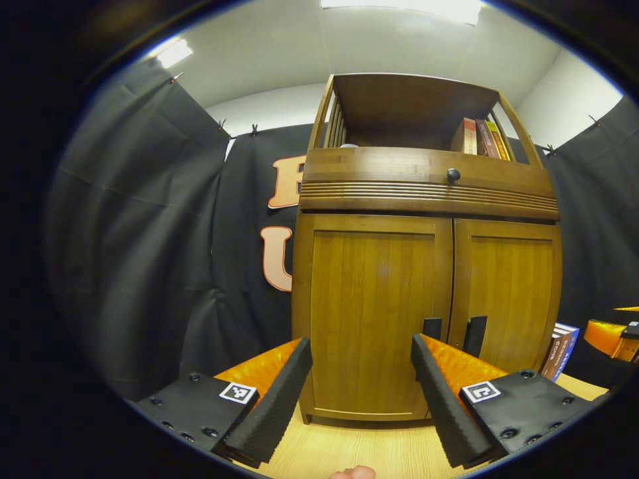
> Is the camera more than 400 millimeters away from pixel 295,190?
Yes.
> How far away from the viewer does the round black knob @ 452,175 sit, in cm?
30.9 centimeters.
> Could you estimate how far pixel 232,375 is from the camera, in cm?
8.6 centimeters.
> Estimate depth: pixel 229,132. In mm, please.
1230 millimeters.
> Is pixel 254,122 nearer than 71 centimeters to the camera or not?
No.
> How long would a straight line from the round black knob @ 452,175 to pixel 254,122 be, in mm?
1443 millimeters.
